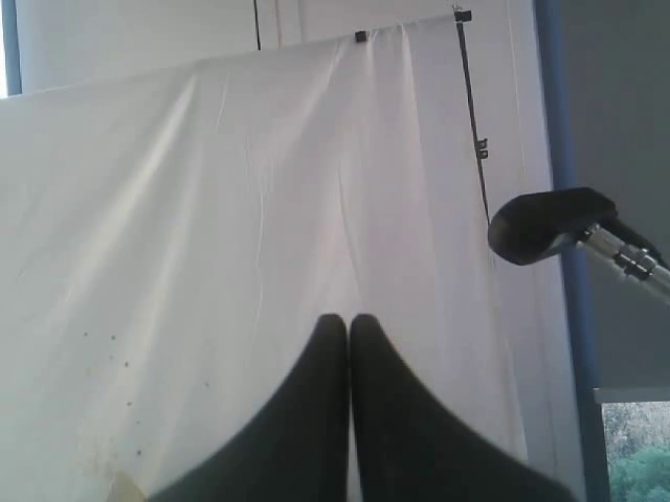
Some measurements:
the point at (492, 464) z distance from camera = 2.5 inches
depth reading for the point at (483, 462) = 2.5 inches
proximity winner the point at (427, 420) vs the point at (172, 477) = the point at (427, 420)
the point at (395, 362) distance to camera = 3.7 inches
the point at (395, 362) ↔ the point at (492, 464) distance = 1.3 inches
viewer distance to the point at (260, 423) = 2.9 inches
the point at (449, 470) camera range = 2.4 inches
